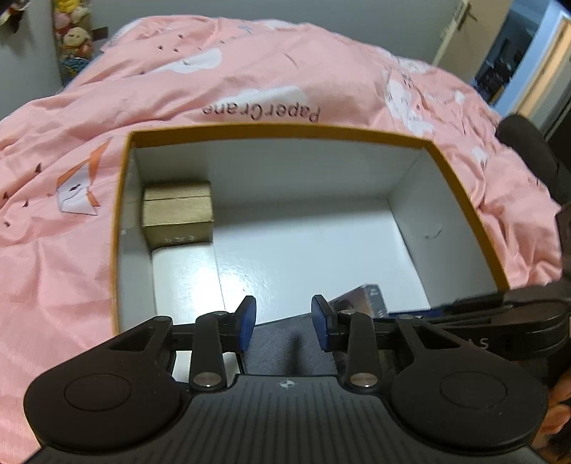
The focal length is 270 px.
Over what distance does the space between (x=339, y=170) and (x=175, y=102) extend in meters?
0.251

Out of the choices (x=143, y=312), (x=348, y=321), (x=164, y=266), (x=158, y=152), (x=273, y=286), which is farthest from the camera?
(x=273, y=286)

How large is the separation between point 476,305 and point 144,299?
0.811 ft

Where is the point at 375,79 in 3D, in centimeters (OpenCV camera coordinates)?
(15.6, -28.3, 39.3)

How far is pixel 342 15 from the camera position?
4.216 feet

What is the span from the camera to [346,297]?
0.215 m

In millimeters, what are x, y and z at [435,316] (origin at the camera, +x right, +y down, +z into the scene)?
(114, 60, 176)

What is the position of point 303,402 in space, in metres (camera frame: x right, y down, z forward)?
(0.004, 0.038, 0.053)

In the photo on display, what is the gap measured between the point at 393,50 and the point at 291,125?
193.5 centimetres

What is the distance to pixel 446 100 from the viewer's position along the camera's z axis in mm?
675

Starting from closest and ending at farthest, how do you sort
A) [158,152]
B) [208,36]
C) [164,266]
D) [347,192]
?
[158,152] < [164,266] < [347,192] < [208,36]

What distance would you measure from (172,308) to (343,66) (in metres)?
0.432

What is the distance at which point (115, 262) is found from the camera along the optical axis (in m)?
0.115

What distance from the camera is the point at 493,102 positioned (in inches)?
100.73

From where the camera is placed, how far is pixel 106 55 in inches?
13.91

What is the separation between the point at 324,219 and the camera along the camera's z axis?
302 millimetres

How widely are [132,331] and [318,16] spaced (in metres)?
1.962

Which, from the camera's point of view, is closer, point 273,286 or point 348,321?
point 348,321

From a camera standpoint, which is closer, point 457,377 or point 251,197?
point 457,377

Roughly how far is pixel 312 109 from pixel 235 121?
11.6 cm

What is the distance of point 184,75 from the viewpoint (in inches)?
13.60

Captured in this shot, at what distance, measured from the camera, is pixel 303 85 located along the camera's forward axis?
34.7cm

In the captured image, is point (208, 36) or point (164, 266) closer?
point (164, 266)
